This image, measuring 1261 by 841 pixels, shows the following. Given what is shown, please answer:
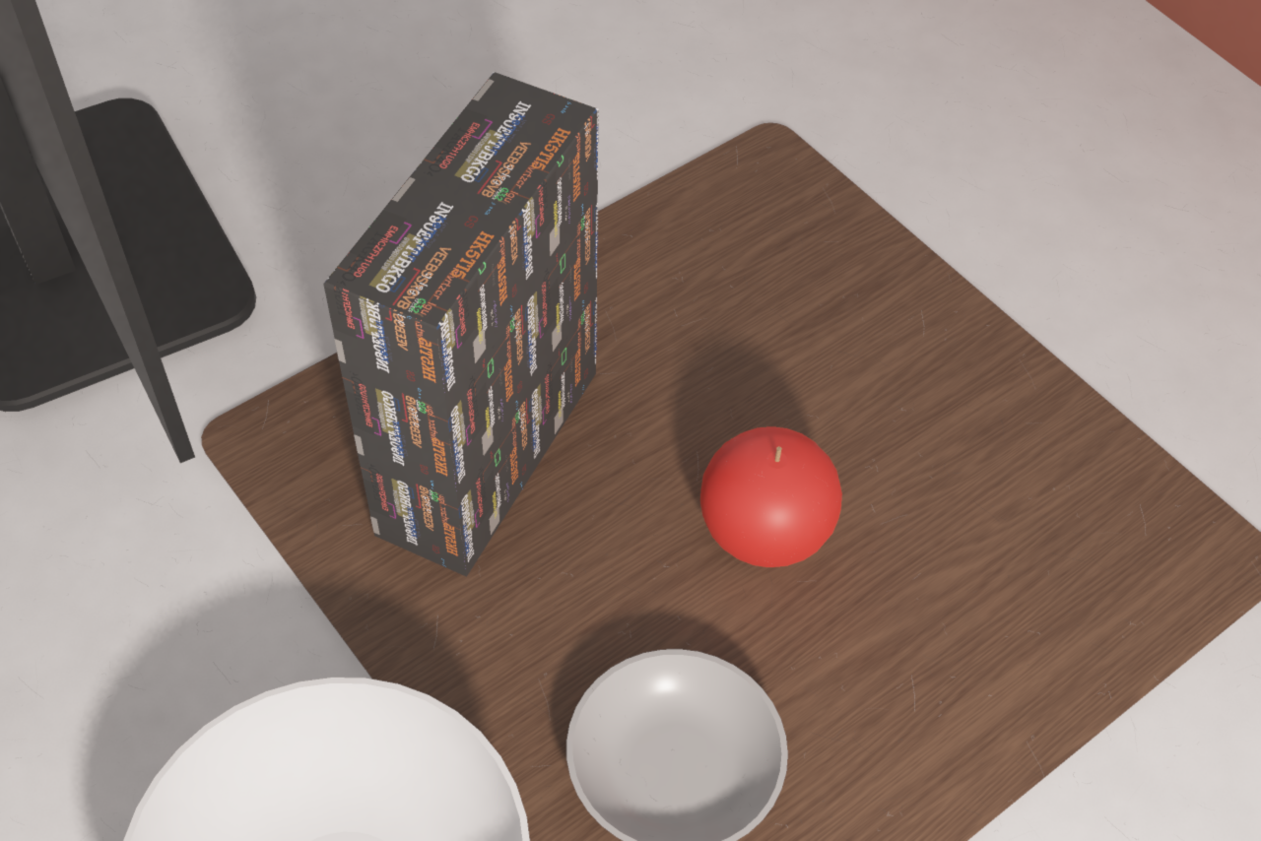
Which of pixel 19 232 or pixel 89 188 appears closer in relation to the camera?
pixel 89 188

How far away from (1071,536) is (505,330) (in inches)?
13.45

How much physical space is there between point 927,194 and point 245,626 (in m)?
0.51

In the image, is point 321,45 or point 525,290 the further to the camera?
point 321,45

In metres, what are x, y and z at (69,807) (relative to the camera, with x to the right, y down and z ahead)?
(-0.273, 0.188, 0.767)

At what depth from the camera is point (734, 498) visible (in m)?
0.81

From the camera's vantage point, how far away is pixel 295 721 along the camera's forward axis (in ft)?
2.47

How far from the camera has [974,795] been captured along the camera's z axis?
779 mm

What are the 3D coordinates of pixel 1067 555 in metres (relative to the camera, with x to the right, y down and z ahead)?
(0.239, 0.074, 0.862)

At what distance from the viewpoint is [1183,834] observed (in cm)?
77.2

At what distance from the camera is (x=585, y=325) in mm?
873

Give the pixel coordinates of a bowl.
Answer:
(677,748)

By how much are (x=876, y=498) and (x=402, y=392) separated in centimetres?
29.3

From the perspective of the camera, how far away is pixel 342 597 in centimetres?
83.6

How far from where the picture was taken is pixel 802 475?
0.81 metres

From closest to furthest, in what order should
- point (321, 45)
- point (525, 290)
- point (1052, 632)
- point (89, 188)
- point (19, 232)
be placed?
point (89, 188) < point (525, 290) < point (1052, 632) < point (19, 232) < point (321, 45)

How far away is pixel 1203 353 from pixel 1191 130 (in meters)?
0.20

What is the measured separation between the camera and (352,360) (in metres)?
0.73
